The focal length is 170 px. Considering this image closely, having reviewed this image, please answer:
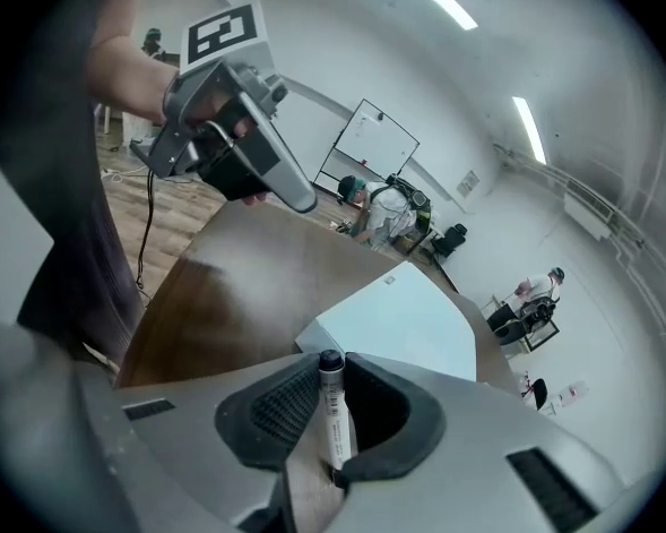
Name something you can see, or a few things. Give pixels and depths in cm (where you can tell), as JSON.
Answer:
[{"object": "pen", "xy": [334, 429]}, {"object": "smooth pale box", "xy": [411, 323], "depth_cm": 22.5}]

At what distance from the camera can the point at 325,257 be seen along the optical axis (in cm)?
33.8

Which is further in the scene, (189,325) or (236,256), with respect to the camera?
(236,256)

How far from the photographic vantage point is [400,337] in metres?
0.191

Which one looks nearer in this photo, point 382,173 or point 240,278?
point 240,278

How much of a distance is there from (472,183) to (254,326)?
4696 millimetres

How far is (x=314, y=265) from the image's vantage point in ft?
1.004

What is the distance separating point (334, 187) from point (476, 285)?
3.548 meters

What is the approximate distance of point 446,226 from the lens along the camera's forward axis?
3.761 metres

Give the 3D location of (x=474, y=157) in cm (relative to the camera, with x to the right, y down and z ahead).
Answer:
(295.2, -229.6, 261.1)

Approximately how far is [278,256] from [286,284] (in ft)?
0.186

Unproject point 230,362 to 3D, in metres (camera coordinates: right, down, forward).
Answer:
(-0.101, 0.094, 0.140)

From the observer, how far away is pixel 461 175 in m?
2.901

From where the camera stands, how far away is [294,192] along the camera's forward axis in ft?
0.419

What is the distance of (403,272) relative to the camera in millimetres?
333

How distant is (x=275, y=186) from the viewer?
120mm

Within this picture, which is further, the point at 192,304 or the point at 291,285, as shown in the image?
the point at 291,285

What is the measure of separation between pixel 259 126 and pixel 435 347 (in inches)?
12.61
